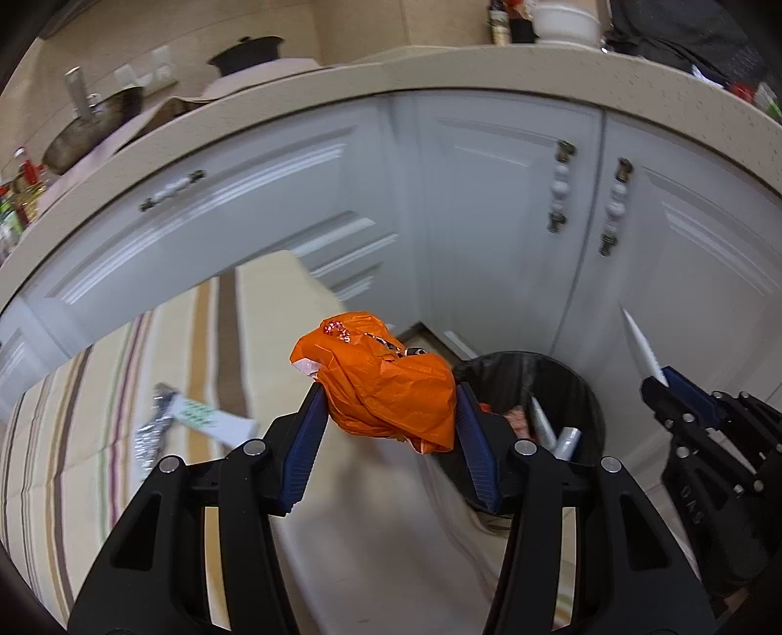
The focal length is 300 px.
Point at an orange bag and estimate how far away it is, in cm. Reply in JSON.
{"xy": [384, 393], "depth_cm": 10.1}
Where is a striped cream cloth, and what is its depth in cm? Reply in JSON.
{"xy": [381, 550], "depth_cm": 11.9}
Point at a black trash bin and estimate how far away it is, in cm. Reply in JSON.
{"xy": [503, 380], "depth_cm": 46.6}
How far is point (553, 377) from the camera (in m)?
0.44
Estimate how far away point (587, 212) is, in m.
0.29
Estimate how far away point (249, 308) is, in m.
0.28
